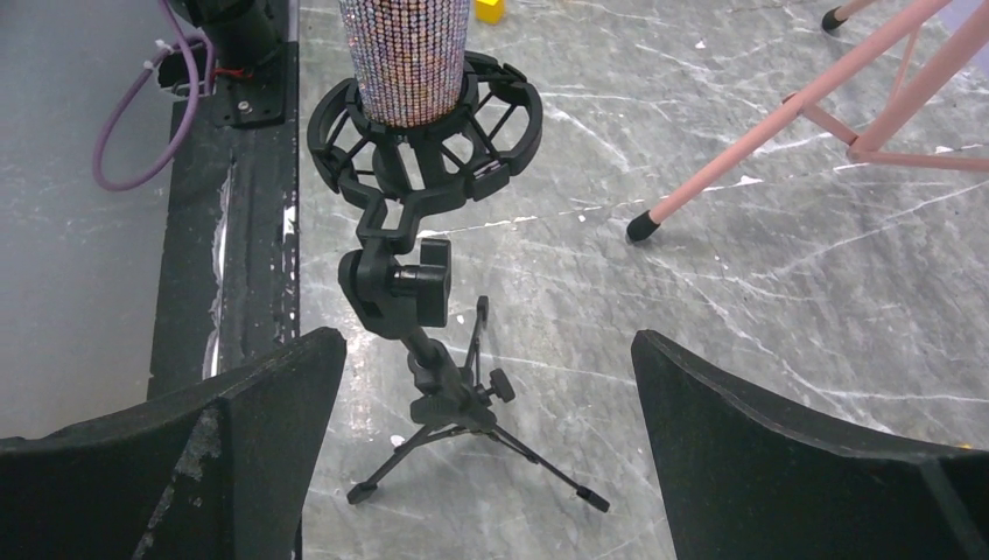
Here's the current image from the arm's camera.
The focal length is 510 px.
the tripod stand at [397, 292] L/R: Left
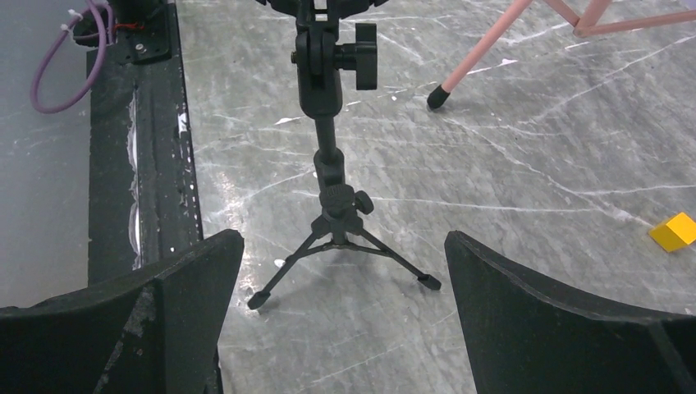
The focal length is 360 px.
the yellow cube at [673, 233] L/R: Right
